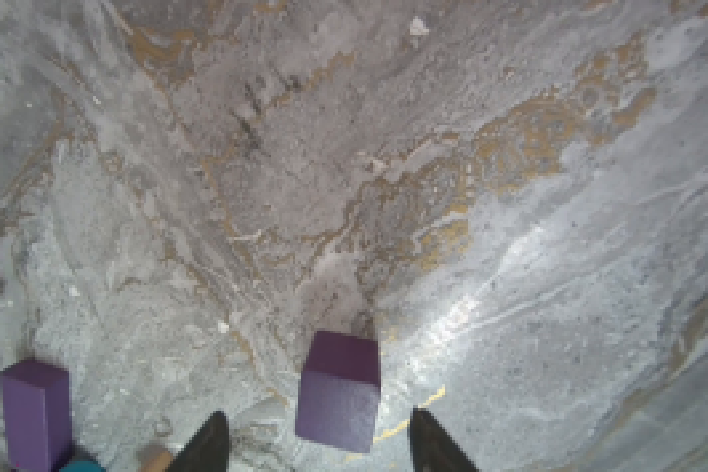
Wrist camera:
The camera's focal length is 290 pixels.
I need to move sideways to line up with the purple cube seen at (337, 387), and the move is 0.5 centimeters right.
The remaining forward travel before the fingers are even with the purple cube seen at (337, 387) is 1.5 centimeters.
